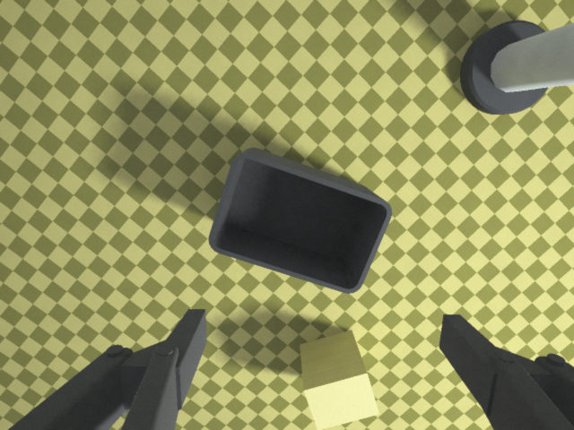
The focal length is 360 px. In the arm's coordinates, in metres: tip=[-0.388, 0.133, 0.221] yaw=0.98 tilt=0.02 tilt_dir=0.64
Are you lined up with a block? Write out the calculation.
Block: at (336, 381)
Where the gripper would land: (295, 196)
Error right in the picture ≈ 0.045 m
Error up in the picture ≈ -0.180 m
Picture right, in the arm's axes = (cos(yaw), sin(yaw)) = (cos(0.98), sin(0.98)) = (0.557, 0.830)
Picture up, in the arm's axes = (-sin(yaw), cos(yaw)) = (-0.830, 0.557)
Move = error right × picture right + error up × picture up = 0.045 × (0.557, 0.830) + (-0.180) × (-0.830, 0.557) = (0.174, -0.063) m
Target = tip + move = (-0.388, 0.133) + (0.174, -0.063) = (-0.214, 0.070) m
Distance to move = √(0.174² + (-0.063)²) = 0.185 m
Lined up (within 0.02 m)? 0.185 ≥ 0.02, so no
